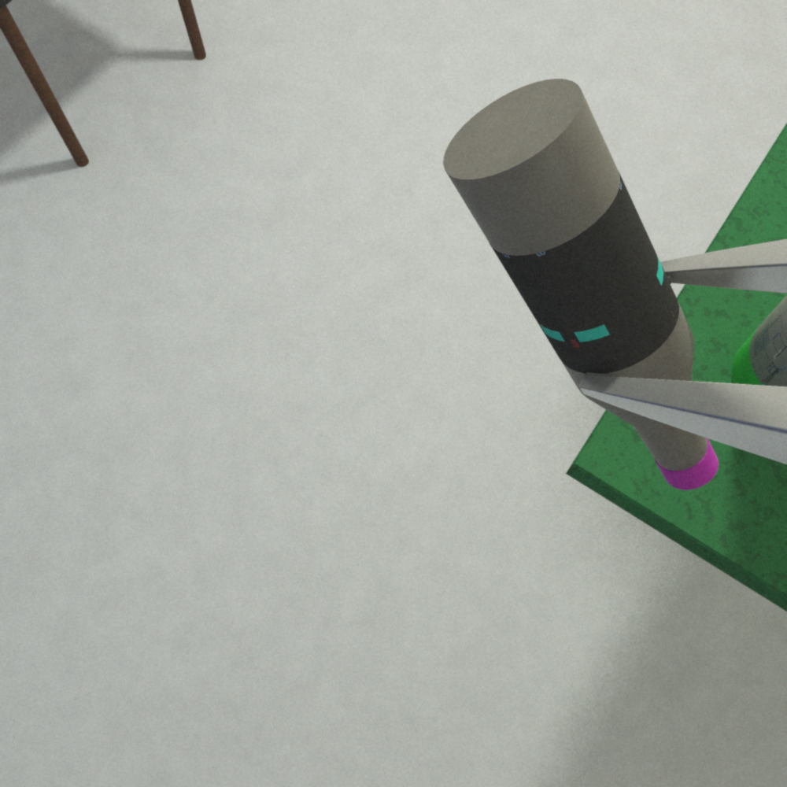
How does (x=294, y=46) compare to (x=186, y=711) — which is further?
(x=294, y=46)

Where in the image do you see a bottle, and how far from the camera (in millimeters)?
(579,253), 336 millimeters

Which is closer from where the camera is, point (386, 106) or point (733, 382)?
point (733, 382)

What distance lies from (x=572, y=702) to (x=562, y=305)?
123.4cm

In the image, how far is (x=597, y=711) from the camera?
4.673ft

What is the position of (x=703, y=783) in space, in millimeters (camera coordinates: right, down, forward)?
(510, 640, 1382)

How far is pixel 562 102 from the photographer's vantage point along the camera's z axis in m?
0.322

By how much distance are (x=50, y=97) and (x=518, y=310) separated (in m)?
1.015

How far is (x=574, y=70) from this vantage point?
76.48 inches

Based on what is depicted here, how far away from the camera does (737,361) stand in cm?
72.5

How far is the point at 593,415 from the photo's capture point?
1625 mm

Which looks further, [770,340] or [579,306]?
[770,340]

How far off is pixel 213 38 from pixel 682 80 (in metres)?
1.094

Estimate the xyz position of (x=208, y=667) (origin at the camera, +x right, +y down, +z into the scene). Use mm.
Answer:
(-318, 473, 1452)

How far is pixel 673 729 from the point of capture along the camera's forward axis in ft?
4.637

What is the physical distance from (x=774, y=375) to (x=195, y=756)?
1.146 meters

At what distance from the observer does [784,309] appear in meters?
0.639

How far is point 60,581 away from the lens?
150.8cm
